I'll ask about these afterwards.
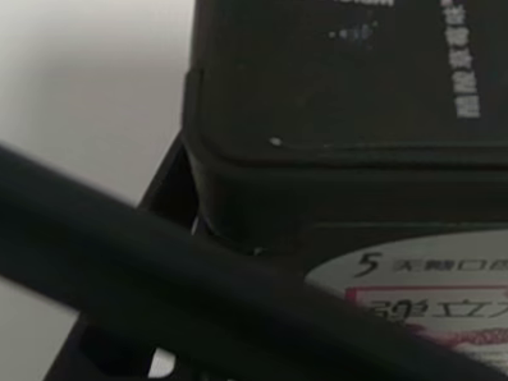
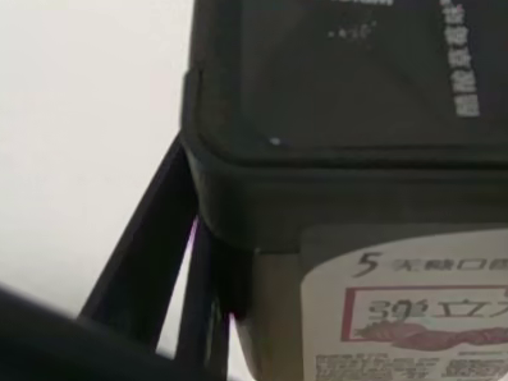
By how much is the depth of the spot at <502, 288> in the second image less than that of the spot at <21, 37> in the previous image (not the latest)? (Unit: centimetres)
6.1 centimeters
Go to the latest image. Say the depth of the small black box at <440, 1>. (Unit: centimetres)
9.0 centimeters
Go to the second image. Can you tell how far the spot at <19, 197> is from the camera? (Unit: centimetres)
28.3 centimeters
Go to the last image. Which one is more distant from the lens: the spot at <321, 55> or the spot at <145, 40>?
the spot at <145, 40>
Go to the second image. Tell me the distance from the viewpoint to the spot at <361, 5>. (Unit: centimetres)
9.0 centimeters
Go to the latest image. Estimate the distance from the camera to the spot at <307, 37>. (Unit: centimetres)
8.9 centimeters
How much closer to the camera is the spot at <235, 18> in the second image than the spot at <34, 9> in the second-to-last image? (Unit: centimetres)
8.3 centimeters
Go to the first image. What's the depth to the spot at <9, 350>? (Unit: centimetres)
14.1 centimeters
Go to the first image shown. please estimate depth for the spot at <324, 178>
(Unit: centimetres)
8.3 centimeters
